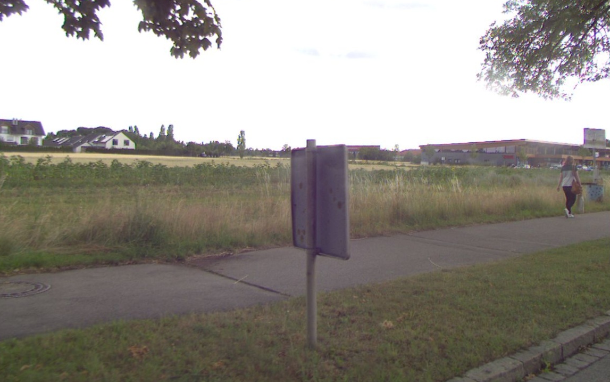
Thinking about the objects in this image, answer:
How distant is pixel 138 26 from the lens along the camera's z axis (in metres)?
4.22

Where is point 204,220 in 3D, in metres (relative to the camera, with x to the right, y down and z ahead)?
(-1.77, 0.49, 9.21)

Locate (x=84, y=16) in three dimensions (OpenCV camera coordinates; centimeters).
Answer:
(-182, -138, 423)

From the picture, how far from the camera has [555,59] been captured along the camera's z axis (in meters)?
12.3

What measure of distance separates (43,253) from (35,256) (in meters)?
0.11

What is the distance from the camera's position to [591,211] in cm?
1640

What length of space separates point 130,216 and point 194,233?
1091 mm

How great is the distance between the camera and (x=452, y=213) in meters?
13.4

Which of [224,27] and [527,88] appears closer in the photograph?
[224,27]

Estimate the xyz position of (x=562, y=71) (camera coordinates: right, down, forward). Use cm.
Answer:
(610, -272, 1262)

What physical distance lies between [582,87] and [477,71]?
2.68 m

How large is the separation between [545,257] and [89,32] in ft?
22.8

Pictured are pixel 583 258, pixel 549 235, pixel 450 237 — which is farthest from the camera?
pixel 549 235

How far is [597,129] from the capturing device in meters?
19.4

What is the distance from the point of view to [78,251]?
7299 mm

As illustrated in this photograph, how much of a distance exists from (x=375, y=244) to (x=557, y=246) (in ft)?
10.1

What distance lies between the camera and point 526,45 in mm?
11712

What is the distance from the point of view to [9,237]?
7126mm

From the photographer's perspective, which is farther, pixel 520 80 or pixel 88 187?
pixel 88 187

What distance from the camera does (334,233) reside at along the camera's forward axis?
10.2 meters

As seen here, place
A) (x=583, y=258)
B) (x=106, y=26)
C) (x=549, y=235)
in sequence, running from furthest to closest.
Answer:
(x=549, y=235) → (x=583, y=258) → (x=106, y=26)

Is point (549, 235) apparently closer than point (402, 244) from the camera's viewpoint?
No

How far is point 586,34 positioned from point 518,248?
5.63 meters
